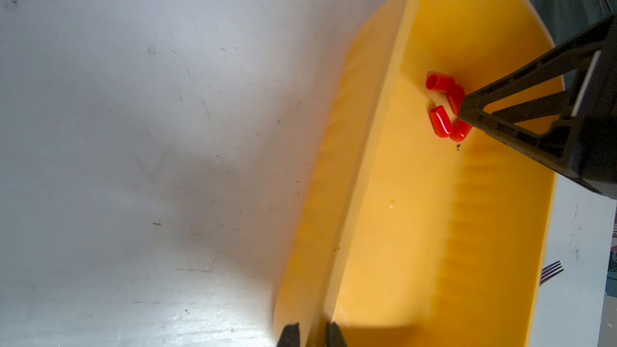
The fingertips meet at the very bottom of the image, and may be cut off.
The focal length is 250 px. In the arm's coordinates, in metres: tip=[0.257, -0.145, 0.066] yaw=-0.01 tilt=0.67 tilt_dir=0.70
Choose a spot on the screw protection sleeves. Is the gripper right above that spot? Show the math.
Screw protection sleeves: pixel (440, 122)
Where the gripper would land: (262, 283)
Offset right in the picture: about 0.133 m
Offset up in the picture: about 0.094 m
Picture right, in the arm's axes = (cos(yaw), sin(yaw)) = (cos(-0.01), sin(-0.01)) = (1.000, -0.010)
Picture up, in the arm's axes = (-sin(yaw), cos(yaw)) = (0.010, 1.000)
Move = offset right * picture right + offset up * picture up = 0.133 * (1.000, -0.010) + 0.094 * (0.010, 1.000) = (0.134, 0.093) m
Goal = tip + move = (0.257, -0.145) + (0.134, 0.093) = (0.391, -0.052) m
Length of the move = sqrt(0.134^2 + 0.093^2) = 0.163 m
Lined up (within 0.02 m)? 0.163 >= 0.02, so no
